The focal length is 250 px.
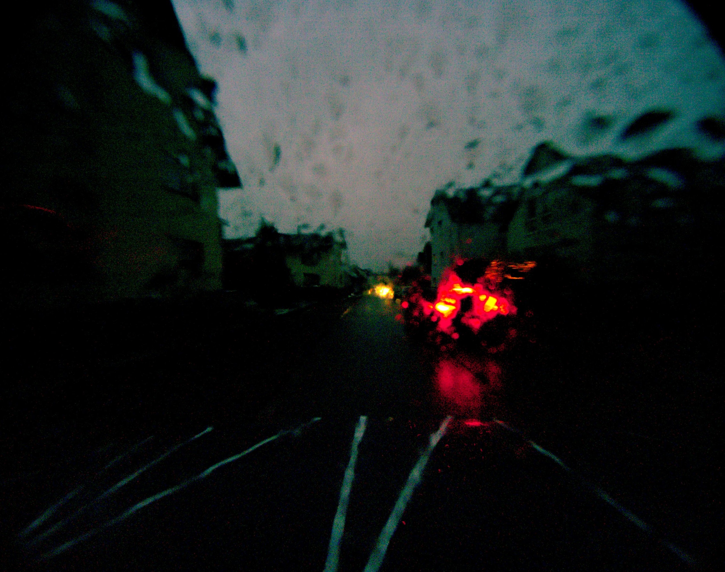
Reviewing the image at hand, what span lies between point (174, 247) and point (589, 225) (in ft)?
56.3

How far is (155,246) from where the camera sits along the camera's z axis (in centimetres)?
768

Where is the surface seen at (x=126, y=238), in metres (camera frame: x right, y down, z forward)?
(-6.23, -1.32, 6.66)

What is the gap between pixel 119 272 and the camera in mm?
6435

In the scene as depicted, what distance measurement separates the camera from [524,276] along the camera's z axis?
12541mm

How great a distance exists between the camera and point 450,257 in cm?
2256

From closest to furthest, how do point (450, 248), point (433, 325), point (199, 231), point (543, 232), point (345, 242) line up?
1. point (433, 325)
2. point (199, 231)
3. point (543, 232)
4. point (450, 248)
5. point (345, 242)

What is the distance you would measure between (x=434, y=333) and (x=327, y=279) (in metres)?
24.8

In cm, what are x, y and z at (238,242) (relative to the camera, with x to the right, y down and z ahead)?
(-1848, -675, 3743)

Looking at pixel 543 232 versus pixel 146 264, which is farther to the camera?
pixel 543 232

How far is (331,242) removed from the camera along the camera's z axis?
31.2 meters

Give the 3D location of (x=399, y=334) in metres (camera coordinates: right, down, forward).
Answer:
(1.17, 1.50, 8.40)

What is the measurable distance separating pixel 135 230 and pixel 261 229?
30.6 ft

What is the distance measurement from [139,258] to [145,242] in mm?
538

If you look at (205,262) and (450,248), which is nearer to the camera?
(205,262)

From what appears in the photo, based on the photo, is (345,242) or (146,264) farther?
(345,242)

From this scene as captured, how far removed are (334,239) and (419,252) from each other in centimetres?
2728

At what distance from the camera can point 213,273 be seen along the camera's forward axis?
11.1 meters

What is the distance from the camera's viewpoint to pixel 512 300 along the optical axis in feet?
41.2

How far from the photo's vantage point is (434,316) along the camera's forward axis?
6.96 m

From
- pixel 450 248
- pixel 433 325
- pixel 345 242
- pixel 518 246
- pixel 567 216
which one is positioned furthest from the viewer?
pixel 345 242

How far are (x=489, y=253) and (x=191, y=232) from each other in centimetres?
1935

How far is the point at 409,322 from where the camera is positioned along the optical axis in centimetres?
1001
